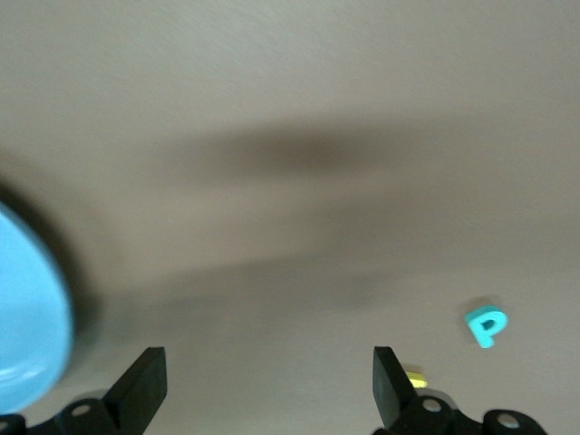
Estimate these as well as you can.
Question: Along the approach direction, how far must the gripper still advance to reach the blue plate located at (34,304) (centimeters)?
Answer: 6.7

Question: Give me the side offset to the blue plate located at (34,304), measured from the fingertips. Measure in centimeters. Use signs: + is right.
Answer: -16.1

